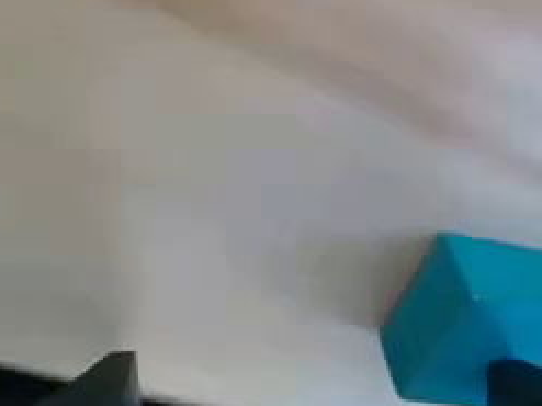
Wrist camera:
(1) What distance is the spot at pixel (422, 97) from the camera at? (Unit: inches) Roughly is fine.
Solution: 3 inches.
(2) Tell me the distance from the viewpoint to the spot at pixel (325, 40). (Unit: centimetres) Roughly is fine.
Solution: 8 centimetres.
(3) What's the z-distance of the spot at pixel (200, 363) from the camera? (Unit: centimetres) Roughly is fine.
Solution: 11 centimetres.
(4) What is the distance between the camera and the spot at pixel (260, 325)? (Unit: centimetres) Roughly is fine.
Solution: 11 centimetres.
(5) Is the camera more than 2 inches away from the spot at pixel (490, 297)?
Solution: Yes.
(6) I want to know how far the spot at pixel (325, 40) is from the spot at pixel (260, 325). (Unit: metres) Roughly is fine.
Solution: 0.05 metres.
